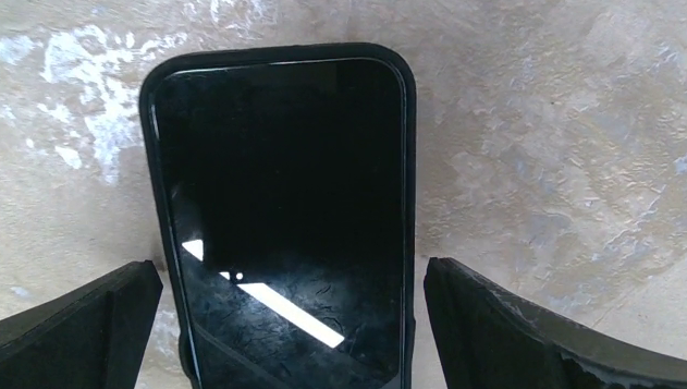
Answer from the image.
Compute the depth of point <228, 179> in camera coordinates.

0.134 meters

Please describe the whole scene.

A dark, glossy phone in a black case lies face up on a mottled beige and grey surface, with its screen off and a bright streak of light reflected in it. The two black fingers of a gripper reach in from the lower left and lower right, one on each side of the phone. There are whitish patches on the surface at the upper left.

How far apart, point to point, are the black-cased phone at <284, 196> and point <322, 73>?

0.037 meters

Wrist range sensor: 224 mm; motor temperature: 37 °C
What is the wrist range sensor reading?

224 mm

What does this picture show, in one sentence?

A black-cased phone with a blank screen lies on a mottled, pale surface between two black gripper fingers.

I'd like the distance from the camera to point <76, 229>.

0.144 meters

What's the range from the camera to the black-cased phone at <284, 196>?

0.138 meters

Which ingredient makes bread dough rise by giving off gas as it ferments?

Yeast

